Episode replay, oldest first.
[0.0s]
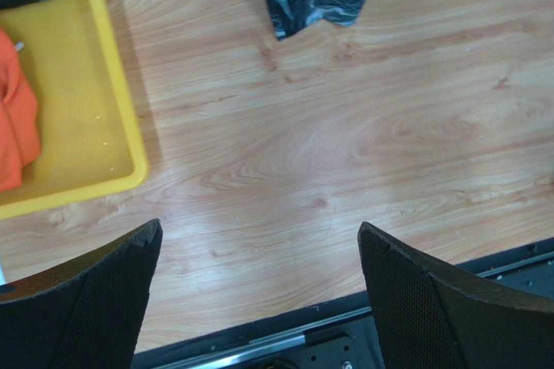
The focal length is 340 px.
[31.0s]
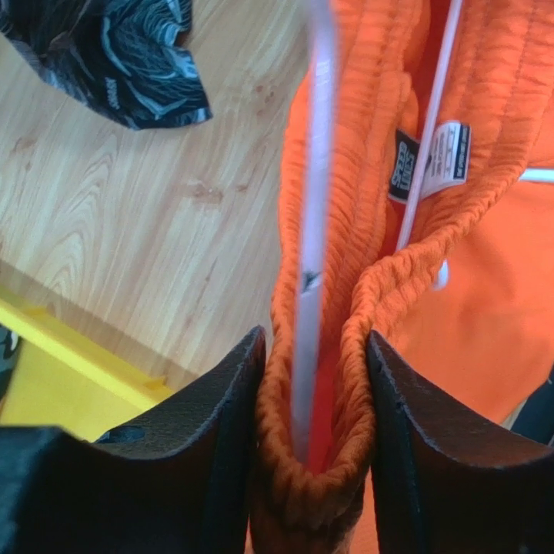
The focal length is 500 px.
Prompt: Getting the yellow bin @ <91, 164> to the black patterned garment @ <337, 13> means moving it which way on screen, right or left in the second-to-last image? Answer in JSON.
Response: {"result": "right"}

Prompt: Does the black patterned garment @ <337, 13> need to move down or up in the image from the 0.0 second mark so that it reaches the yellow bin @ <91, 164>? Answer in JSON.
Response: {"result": "down"}

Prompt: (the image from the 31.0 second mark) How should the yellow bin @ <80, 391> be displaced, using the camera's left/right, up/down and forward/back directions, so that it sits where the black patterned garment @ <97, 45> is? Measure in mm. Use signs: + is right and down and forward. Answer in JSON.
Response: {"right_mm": 34, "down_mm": -273, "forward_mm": -46}

